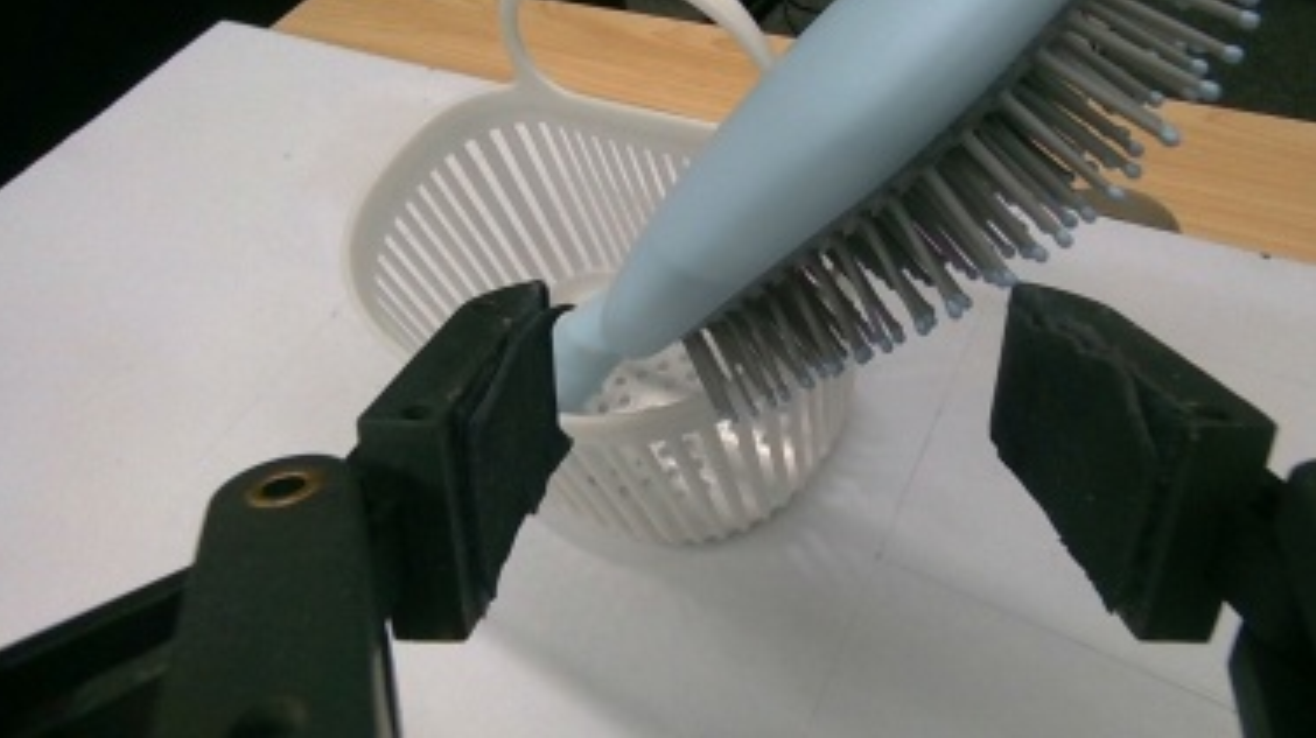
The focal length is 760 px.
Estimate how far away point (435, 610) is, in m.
0.075
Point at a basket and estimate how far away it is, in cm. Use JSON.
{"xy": [512, 201], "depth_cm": 25.2}
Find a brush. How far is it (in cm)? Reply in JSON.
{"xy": [960, 96], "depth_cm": 8.3}
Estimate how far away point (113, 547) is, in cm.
26.8
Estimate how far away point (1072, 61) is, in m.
0.090
